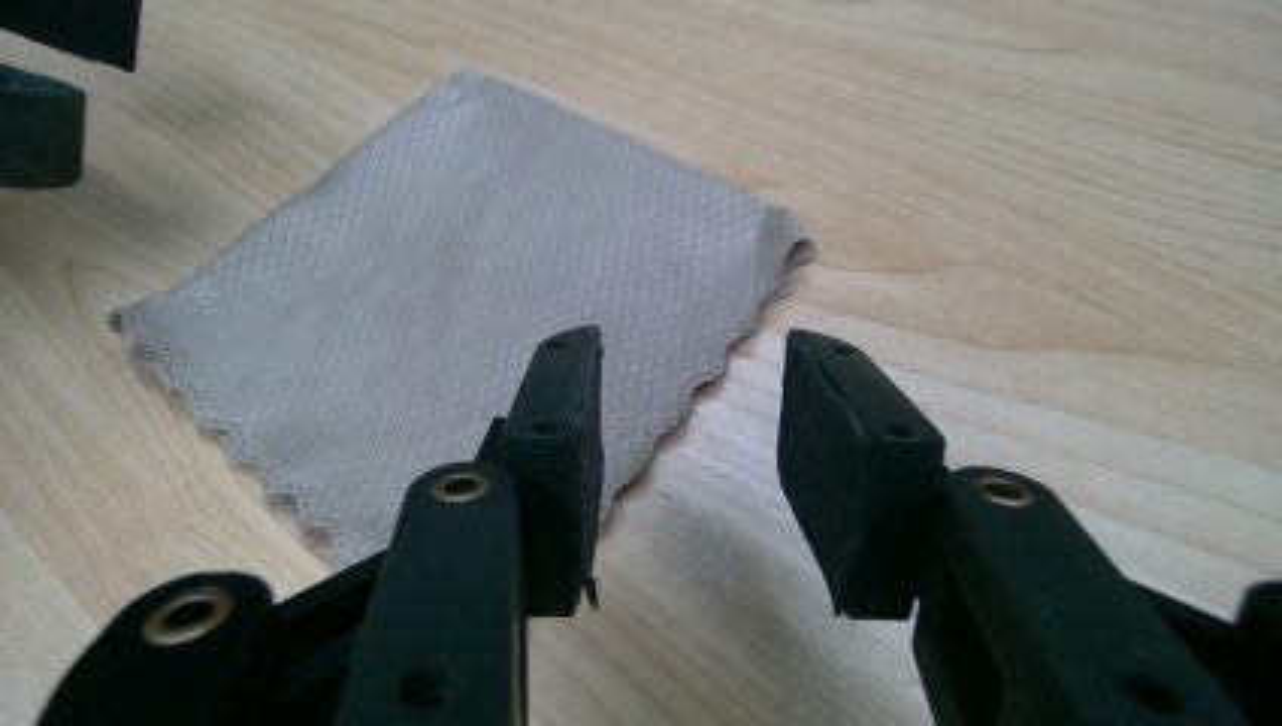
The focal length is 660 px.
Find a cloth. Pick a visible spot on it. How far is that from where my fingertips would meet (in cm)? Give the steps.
Where the fingertips would meet: at (691, 413), depth ≈ 11.2 cm
Cloth: at (500, 228), depth ≈ 18.0 cm
Forward = object depth - fingertip depth = 18.0 - 11.2 = 6.8 cm
Right of the fingertips ≈ -4.7 cm
Down from the fingertips ≈ -4.6 cm
Total distance = sqrt(forward^2 + right^2 + down^2) = sqrt(6.8^2 + (-4.7)^2 + (-4.6)^2) = 9.5 cm
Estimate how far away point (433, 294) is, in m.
0.168
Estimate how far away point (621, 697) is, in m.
0.117
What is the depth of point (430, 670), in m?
0.049
